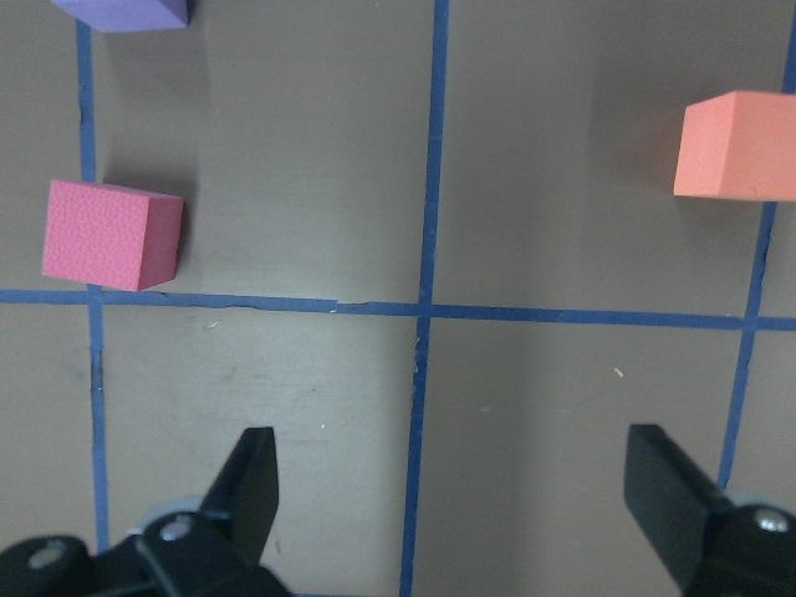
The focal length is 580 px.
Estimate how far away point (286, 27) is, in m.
0.39
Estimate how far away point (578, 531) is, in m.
0.46
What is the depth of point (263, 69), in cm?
39.4
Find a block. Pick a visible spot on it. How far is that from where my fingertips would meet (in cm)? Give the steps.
Where the fingertips would meet: at (450, 437), depth ≈ 15.9 cm
Block: at (112, 235), depth ≈ 35.3 cm
Forward = object depth - fingertip depth = 35.3 - 15.9 = 19.4 cm
Right of the fingertips ≈ -19.1 cm
Down from the fingertips ≈ -7.6 cm
Distance = √(forward² + right² + down²) = √(19.4² + (-19.1)² + (-7.6)²) = 28.3 cm
